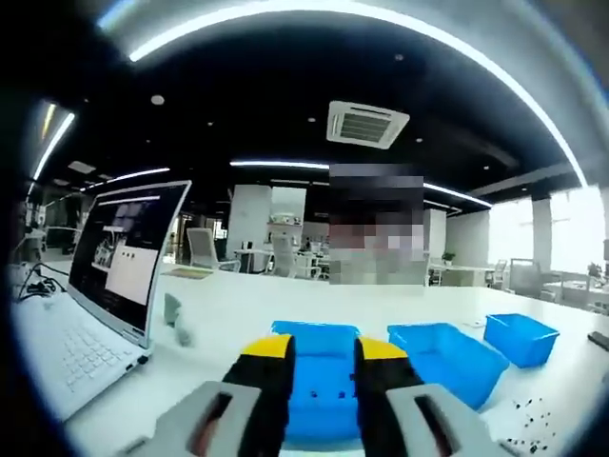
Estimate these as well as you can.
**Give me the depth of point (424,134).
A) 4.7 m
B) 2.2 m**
B

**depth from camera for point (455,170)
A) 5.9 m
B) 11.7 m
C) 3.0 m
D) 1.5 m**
C

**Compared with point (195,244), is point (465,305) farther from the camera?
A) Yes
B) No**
B

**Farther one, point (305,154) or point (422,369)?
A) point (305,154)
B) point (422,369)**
A

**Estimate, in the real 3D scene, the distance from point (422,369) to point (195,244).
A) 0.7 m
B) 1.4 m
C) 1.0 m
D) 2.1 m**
D

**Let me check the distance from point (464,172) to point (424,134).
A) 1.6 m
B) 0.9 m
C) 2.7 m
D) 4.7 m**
A

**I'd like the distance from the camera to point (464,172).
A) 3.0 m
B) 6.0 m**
A

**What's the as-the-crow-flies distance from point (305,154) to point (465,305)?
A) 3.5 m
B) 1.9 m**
A

